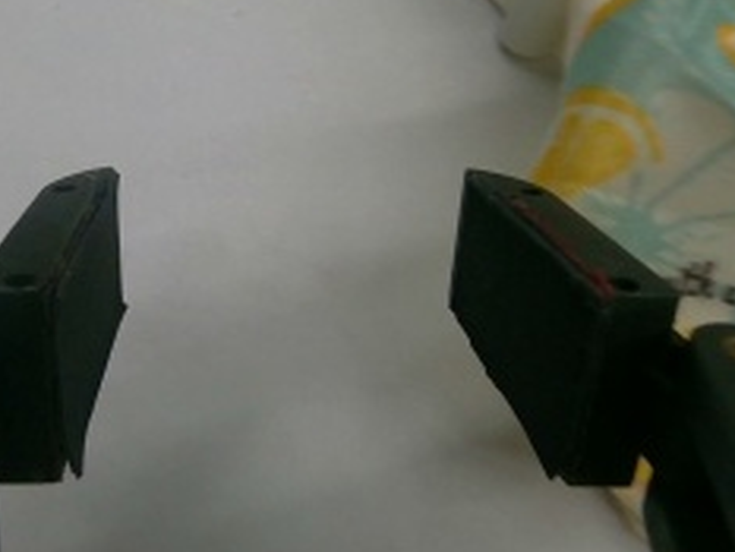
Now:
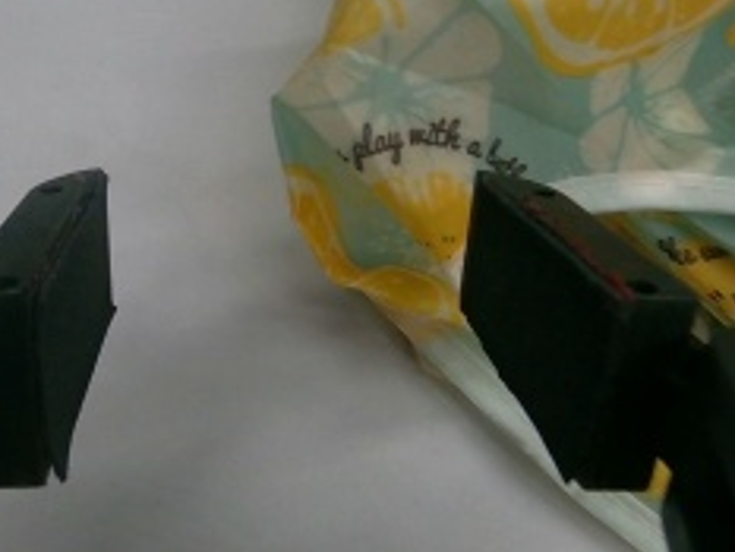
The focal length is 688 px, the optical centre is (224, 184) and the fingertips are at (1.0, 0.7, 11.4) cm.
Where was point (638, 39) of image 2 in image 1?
out of view
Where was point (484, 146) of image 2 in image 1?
out of view
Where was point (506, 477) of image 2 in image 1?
out of view
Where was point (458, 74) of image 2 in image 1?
[717, 211]
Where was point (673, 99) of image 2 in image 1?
out of view
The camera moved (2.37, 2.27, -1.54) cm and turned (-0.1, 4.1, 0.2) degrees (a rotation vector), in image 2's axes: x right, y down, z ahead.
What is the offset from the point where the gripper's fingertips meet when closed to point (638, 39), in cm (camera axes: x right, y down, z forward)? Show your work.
Match in image 1: out of view, so can't triangulate
Depth ≈ 12.3 cm
Right of the camera = (x - centre x) · depth / focal length = (638 - 224) · 12.3 / 688 = 7.4 cm
Down from the camera = (y - centre y) · depth / focal length = (39 - 184) · 12.3 / 688 = -2.6 cm
Offset = (right, down, depth) - fingertips = (7.4, -2.6, 12.3) - (1.0, 0.7, 11.4) = (6.4, -3.3, 0.9) cm
Would the fingertips close on that exact spot? no
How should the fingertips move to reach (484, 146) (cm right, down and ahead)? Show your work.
Match in image 1: out of view, so can't triangulate
Depth ≈ 12.4 cm
Right of the camera = (x - centre x) · depth / focal length = (484 - 224) · 12.4 / 688 = 4.7 cm
Down from the camera = (y - centre y) · depth / focal length = (146 - 184) · 12.4 / 688 = -0.7 cm
Offset = (right, down, depth) - fingertips = (4.7, -0.7, 12.4) - (1.0, 0.7, 11.4) = (3.7, -1.4, 1.0) cm
Would the fingertips close on that exact spot? maybe
